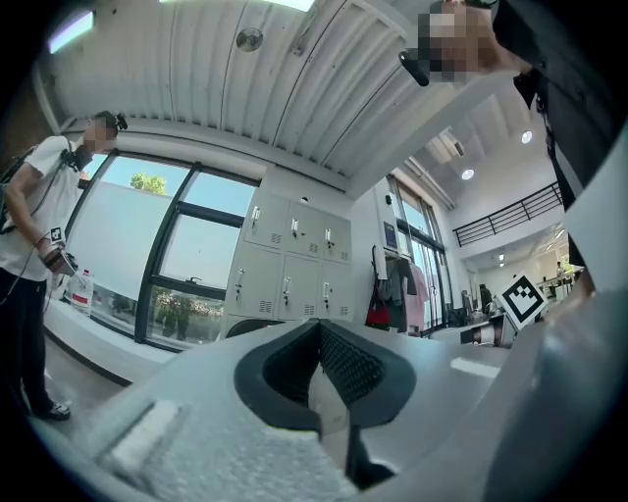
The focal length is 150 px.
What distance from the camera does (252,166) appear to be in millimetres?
1657

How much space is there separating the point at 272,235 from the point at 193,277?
1057 millimetres

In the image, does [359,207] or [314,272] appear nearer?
[314,272]

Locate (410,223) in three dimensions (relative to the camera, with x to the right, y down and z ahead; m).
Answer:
(2.559, -0.651, 3.616)

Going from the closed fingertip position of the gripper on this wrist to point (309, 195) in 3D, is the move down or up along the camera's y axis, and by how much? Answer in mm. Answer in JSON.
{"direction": "up", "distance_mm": 723}

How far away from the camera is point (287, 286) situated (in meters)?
0.921

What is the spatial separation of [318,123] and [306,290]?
5.852ft

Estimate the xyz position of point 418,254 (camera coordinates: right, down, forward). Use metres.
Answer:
(2.584, 0.191, 3.327)

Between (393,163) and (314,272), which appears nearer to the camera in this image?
(314,272)

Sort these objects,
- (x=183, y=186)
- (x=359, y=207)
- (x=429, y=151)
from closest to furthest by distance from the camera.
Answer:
(x=183, y=186) < (x=359, y=207) < (x=429, y=151)

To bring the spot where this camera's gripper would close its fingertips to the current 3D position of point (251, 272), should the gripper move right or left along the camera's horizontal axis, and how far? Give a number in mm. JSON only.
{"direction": "left", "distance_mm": 397}

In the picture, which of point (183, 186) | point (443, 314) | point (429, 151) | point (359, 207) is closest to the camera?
point (183, 186)

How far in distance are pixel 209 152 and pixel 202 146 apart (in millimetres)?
125

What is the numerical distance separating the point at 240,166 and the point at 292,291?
1.719m

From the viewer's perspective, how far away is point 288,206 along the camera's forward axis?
3.657 feet

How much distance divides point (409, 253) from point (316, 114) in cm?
323.1

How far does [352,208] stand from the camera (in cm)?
218.1

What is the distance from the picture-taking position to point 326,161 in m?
1.919

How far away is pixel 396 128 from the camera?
132.3cm

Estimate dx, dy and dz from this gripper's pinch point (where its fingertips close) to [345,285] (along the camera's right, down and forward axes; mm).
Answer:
(225, 255, 1028)

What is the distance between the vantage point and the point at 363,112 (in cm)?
123.8

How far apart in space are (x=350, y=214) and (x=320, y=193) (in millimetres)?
535

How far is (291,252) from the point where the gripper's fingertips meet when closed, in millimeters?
916

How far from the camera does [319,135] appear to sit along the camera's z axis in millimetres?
1571

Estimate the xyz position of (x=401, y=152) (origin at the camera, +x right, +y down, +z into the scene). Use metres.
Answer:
(0.981, -1.090, 1.398)

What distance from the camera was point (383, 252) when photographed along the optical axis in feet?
5.833
